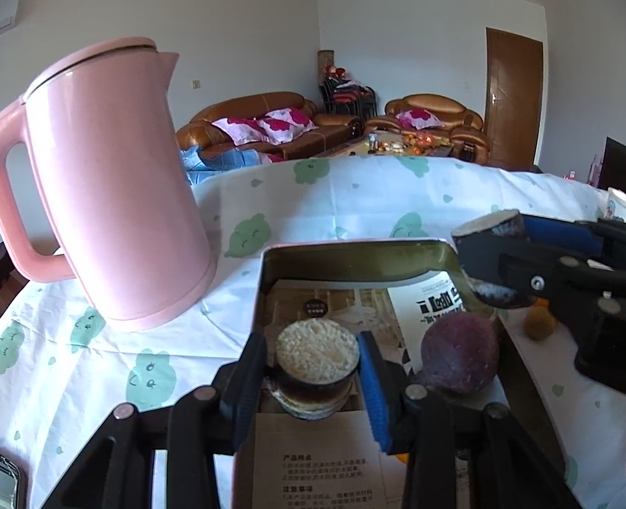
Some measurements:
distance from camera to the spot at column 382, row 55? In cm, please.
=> Depth: 332 cm.
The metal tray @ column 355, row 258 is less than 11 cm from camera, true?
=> No.
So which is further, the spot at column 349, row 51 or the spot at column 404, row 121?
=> The spot at column 349, row 51 is farther.
